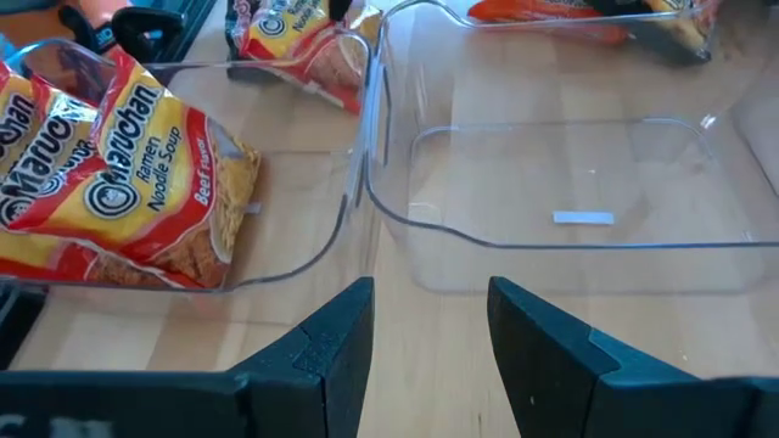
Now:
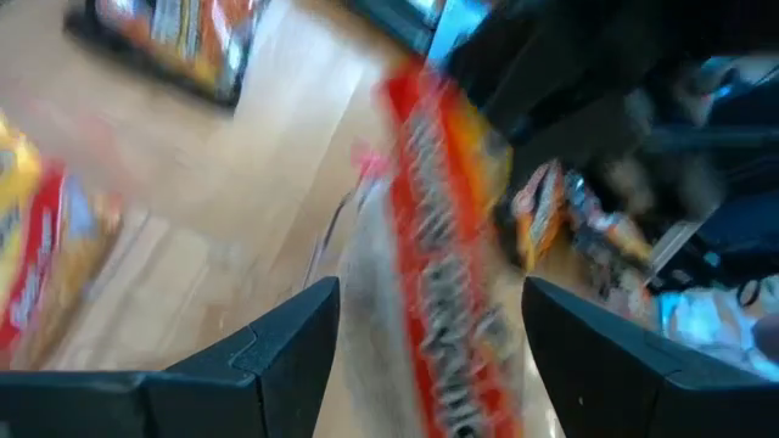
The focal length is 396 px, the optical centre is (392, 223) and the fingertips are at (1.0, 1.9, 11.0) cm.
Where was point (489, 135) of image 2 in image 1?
out of view
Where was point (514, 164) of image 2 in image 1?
out of view
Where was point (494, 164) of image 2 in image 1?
out of view
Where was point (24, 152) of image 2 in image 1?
[167, 92]
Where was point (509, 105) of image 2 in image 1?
out of view
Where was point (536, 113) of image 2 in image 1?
out of view
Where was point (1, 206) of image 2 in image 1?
[163, 129]
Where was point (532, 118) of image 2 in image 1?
out of view
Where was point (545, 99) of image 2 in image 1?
out of view
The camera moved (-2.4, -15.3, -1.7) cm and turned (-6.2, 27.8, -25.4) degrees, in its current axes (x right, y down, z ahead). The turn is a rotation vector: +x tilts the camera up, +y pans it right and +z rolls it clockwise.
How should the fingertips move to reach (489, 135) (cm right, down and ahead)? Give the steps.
Match in image 1: out of view, so can't triangulate
Estimated depth ≈ 15.5 cm
Right of the camera = (x − centre x) × depth / focal length = (489 − 392) × 15.5 / 396 = 3.8 cm
Down from the camera = (y − centre y) × depth / focal length = (135 − 223) × 15.5 / 396 = -3.4 cm
Offset = (right, down, depth) − fingertips = (3.8, -3.4, 15.5) − (1.0, 1.9, 11.0) = (2.8, -5.3, 4.5) cm
Between the fingers? no
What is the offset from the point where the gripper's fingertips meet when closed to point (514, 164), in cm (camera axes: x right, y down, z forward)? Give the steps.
Match in image 1: out of view, so can't triangulate
Estimated depth ≈ 16.0 cm
Right of the camera = (x − centre x) × depth / focal length = (514 − 392) × 16.0 / 396 = 4.9 cm
Down from the camera = (y − centre y) × depth / focal length = (164 − 223) × 16.0 / 396 = -2.4 cm
Offset = (right, down, depth) − fingertips = (4.9, -2.4, 16.0) − (1.0, 1.9, 11.0) = (3.9, -4.3, 5.0) cm
Between the fingers? no
